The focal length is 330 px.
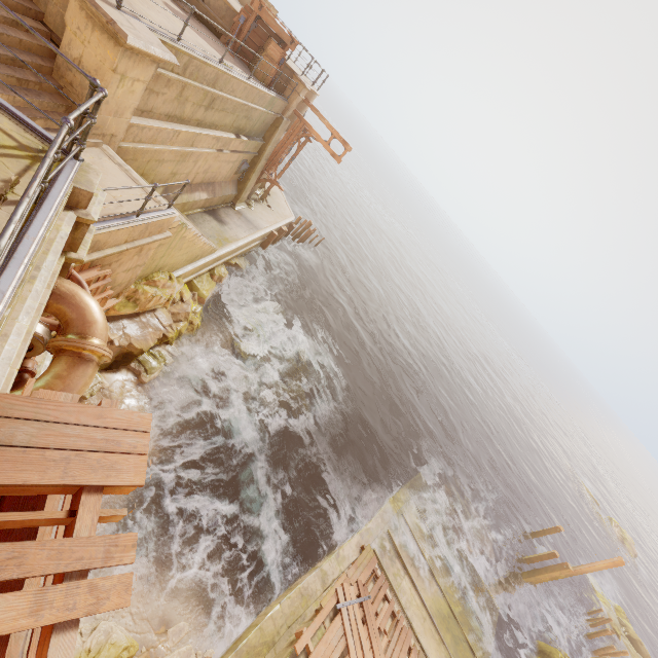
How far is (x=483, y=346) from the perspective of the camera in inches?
2516

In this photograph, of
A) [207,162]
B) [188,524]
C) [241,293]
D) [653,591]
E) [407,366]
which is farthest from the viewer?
[653,591]

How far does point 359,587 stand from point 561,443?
6662 centimetres

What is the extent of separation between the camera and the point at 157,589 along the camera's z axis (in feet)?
25.4

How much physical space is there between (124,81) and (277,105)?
32.5ft

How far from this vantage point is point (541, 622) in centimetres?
1992

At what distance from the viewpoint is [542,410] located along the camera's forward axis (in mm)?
67438

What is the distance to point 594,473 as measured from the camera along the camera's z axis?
2618 inches

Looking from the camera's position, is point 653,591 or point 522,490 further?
point 653,591

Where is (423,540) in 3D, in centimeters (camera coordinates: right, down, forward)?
(441, 990, 1541)

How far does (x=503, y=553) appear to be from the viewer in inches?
853

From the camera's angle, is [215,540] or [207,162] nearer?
[215,540]

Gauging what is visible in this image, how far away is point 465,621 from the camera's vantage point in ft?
46.3

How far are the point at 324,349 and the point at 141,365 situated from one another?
12.2m

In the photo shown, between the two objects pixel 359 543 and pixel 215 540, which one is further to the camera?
pixel 359 543

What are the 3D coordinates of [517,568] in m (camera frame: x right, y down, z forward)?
(12.53, 15.88, 21.86)

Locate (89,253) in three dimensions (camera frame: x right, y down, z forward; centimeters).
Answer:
(-484, -153, 666)

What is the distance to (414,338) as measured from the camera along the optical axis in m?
36.1

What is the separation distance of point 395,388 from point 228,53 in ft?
71.1

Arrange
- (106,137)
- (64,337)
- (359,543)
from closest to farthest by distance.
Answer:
(64,337) → (106,137) → (359,543)

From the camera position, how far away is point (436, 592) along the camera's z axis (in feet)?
45.5

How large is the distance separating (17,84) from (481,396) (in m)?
45.0

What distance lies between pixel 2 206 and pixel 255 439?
11.1m
